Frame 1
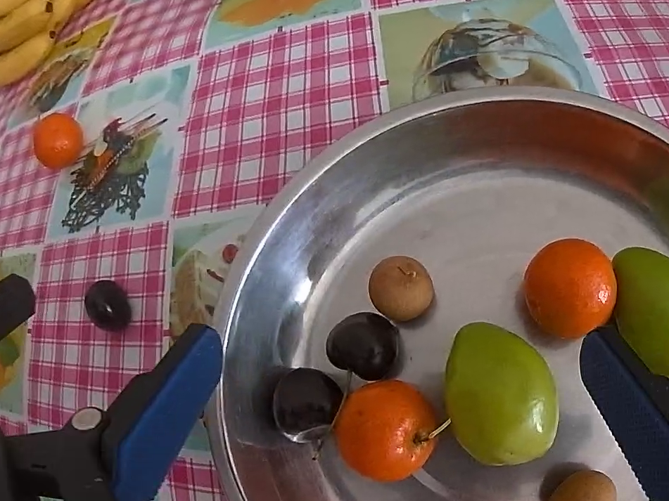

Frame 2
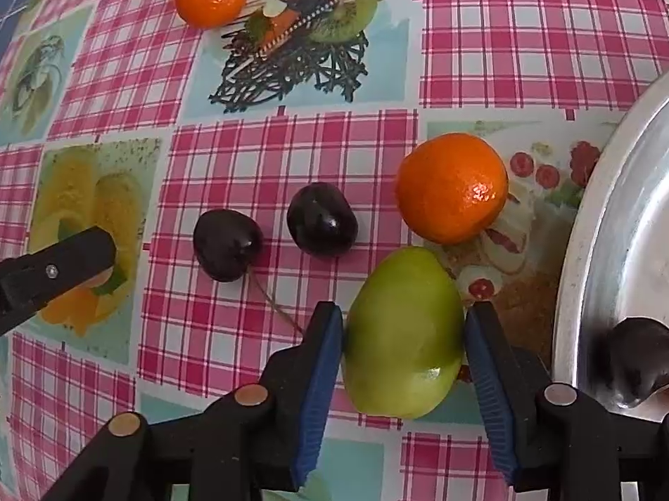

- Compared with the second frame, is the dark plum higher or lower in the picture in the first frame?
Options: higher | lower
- lower
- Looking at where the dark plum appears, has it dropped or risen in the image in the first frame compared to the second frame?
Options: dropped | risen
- dropped
